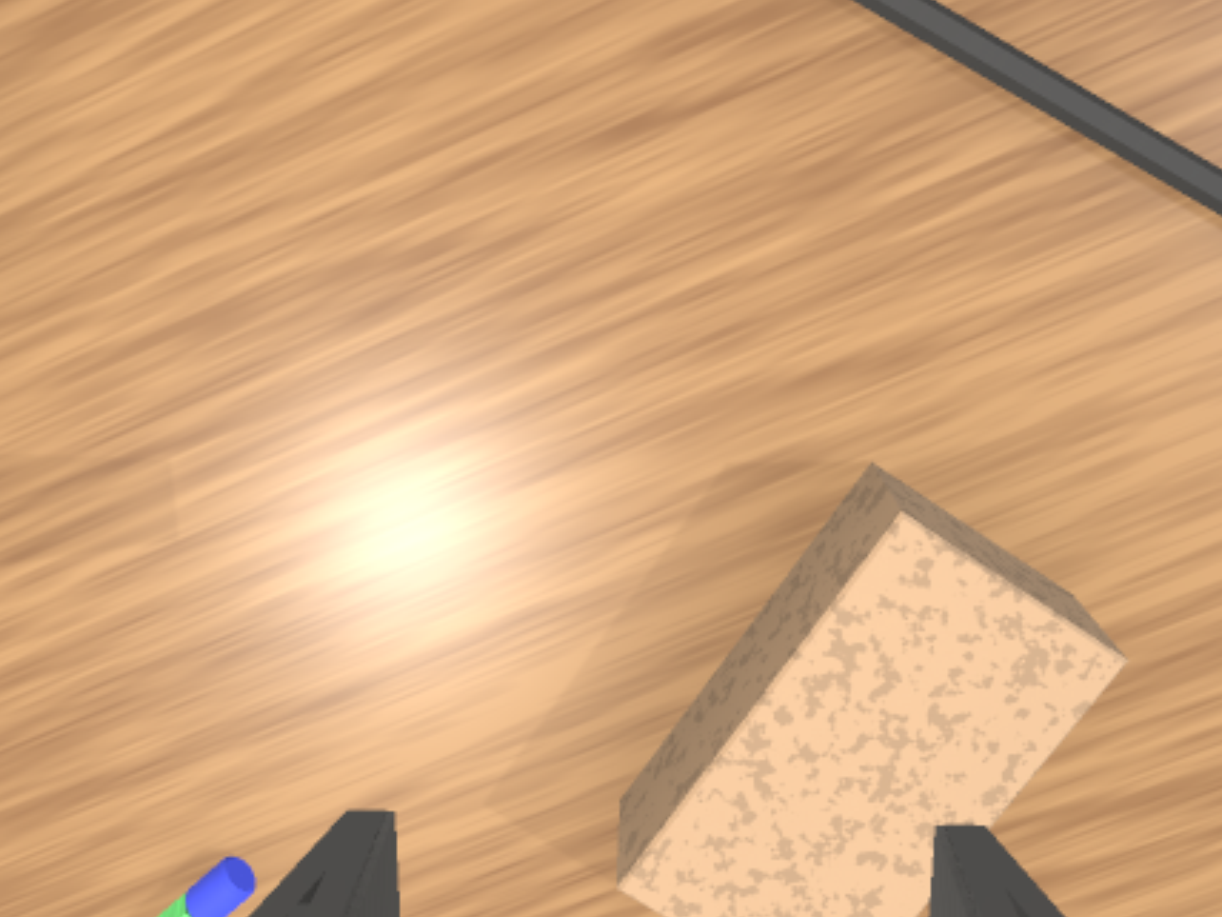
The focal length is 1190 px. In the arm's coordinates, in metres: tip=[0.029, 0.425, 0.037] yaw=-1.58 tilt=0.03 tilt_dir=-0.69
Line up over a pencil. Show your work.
Pencil: pixel (1069, 104)
Where the gripper would land: (656, 485)
Offset right in the image ~ 0.075 m
Offset up in the image ~ 0.077 m
Image right, in the arm's axes = (cos(yaw), sin(yaw)) = (cos(-1.58), sin(-1.58)) = (-0.009, -1.000)
Image up, in the arm's axes = (-sin(yaw), cos(yaw)) = (1.000, -0.009)
Move = offset right * image right + offset up * image up = 0.075 * (-0.009, -1.000) + 0.077 * (1.000, -0.009) = (0.076, -0.076) m
Target = tip + move = (0.029, 0.425) + (0.076, -0.076) = (0.105, 0.349) m
Distance to move = sqrt(0.076**2 + (-0.076)**2) = 0.107 m
Lined up to begin with (within 0.02 m)? 0.107 >= 0.02, so no
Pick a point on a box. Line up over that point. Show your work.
Box: pixel (857, 741)
Where the gripper would land: (656, 485)
Offset right in the image ~ 0.037 m
Offset up in the image ~ -0.039 m
Image right, in the arm's axes = (cos(yaw), sin(yaw)) = (cos(-1.58), sin(-1.58)) = (-0.009, -1.000)
Image up, in the arm's axes = (-sin(yaw), cos(yaw)) = (1.000, -0.009)
Move = offset right * image right + offset up * image up = 0.037 * (-0.009, -1.000) + (-0.039) * (1.000, -0.009) = (-0.039, -0.037) m
Target = tip + move = (0.029, 0.425) + (-0.039, -0.037) = (-0.010, 0.388) m
Distance to move = sqrt((-0.039)**2 + (-0.037)**2) = 0.054 m
Lined up to begin with (within 0.02 m)? 0.054 >= 0.02, so no
